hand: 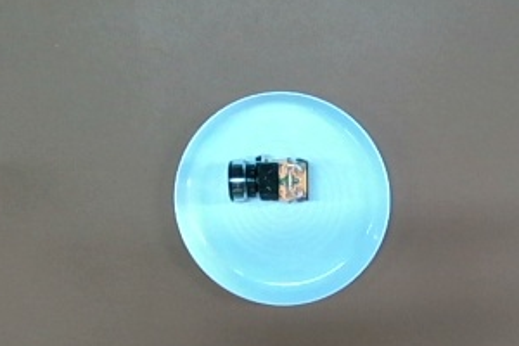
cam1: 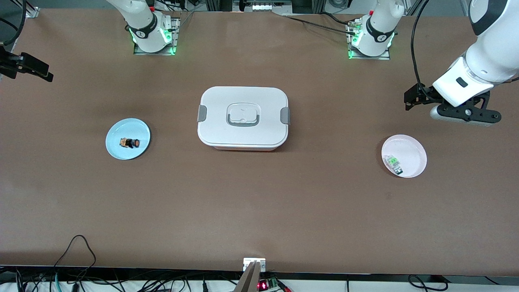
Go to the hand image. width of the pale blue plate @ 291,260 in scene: 18.6 cm
